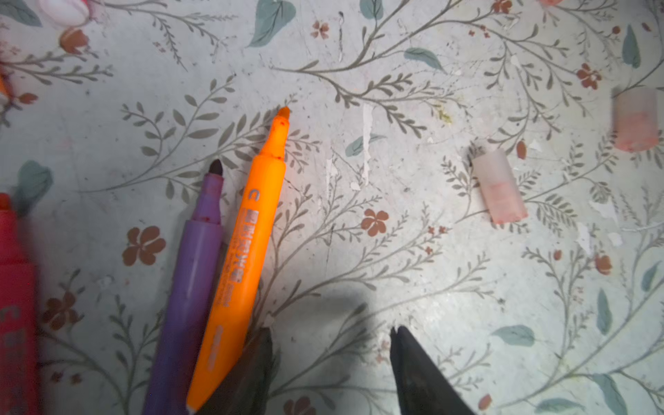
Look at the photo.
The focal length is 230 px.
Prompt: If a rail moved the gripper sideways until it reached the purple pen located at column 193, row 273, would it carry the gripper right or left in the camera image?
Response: left

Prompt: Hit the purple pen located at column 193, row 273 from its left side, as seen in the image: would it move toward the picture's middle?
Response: yes

